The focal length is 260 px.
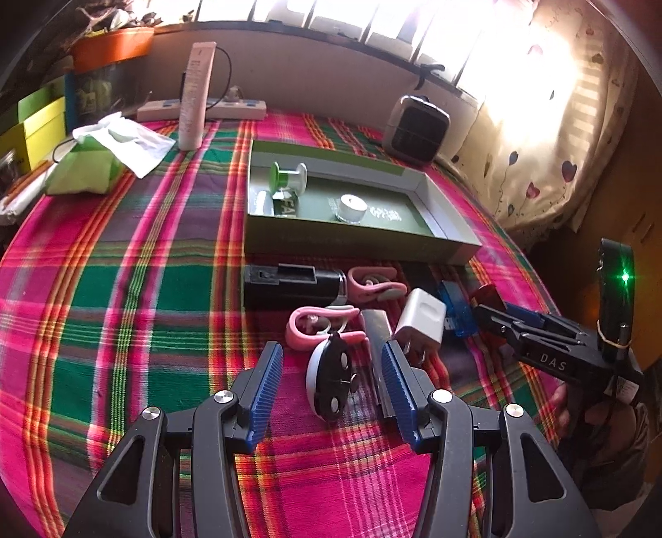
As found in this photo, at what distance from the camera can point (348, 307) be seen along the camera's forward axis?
16.1cm

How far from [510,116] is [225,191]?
74.7 centimetres

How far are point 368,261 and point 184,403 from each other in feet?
0.579

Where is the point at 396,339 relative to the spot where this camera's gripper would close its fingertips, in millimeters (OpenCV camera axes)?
(46, 5, 38)

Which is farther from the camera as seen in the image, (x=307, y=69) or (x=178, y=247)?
(x=307, y=69)

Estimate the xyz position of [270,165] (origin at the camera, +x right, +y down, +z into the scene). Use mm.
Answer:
(-70, -135, 268)

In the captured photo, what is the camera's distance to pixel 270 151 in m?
0.256

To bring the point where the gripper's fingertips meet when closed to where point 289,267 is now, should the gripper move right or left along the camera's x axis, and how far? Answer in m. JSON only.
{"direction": "left", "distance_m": 0.026}

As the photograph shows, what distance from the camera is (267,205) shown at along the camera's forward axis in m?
0.225

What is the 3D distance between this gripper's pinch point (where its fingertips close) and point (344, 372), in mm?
17

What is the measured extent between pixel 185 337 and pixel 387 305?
0.145 m

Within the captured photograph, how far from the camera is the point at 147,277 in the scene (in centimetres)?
14.4

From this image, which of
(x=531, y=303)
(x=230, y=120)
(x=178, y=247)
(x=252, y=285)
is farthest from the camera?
(x=230, y=120)

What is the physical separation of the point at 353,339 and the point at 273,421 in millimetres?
67

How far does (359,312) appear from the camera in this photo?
16.4 cm

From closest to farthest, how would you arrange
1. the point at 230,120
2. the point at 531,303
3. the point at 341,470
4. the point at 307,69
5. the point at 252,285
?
1. the point at 341,470
2. the point at 252,285
3. the point at 531,303
4. the point at 230,120
5. the point at 307,69

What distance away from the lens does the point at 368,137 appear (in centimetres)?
50.0

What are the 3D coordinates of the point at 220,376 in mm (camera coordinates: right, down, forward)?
(-61, 52, 124)

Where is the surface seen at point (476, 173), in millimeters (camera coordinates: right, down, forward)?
(418, -310, 594)

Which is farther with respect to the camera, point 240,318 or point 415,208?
point 415,208

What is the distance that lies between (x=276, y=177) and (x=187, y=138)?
0.513 feet

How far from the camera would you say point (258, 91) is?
466 millimetres

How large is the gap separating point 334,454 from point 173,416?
0.087 meters

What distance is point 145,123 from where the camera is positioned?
297 mm

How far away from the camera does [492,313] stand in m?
0.186

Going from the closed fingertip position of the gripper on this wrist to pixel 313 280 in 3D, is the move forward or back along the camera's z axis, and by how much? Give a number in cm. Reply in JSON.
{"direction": "forward", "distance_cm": 2.8}
